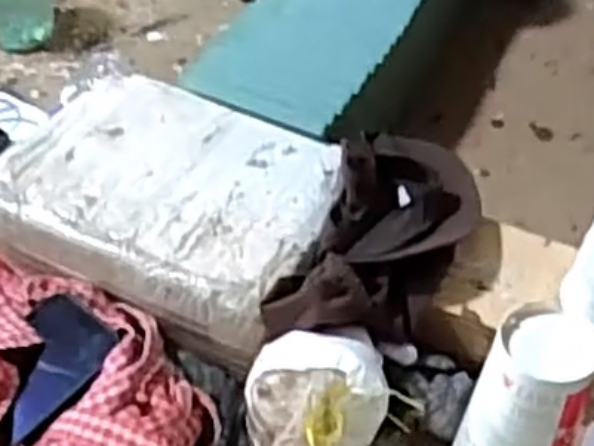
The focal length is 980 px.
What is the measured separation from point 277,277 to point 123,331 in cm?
11.8

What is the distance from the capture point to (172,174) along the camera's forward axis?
2.598 ft

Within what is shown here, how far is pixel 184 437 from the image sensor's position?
661 millimetres

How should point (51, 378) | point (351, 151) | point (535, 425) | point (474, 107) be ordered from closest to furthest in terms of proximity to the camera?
point (535, 425)
point (51, 378)
point (351, 151)
point (474, 107)

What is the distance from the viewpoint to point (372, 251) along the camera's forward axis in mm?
731

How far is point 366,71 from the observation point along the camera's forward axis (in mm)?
881

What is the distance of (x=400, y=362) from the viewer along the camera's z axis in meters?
0.706

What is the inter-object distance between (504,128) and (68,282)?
48.3 centimetres

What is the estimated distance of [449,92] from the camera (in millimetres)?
1035

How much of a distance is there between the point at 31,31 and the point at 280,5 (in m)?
0.288

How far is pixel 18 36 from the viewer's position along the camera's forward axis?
108.5 centimetres

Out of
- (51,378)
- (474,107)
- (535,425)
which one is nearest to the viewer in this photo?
(535,425)

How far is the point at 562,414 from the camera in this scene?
0.576 m

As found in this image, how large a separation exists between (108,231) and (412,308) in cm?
23.3

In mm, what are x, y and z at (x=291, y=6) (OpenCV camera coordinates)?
(-5, -218, 992)

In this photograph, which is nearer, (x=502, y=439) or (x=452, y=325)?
(x=502, y=439)

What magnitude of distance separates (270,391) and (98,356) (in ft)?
0.474

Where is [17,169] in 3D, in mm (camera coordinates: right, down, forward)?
(-221, -42, 794)

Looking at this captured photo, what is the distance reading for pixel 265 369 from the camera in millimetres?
648

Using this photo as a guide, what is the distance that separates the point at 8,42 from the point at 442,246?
58.9 centimetres

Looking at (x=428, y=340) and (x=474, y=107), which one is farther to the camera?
(x=474, y=107)

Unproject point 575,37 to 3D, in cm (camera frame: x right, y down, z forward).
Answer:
(32.4, -21.5, 111.9)
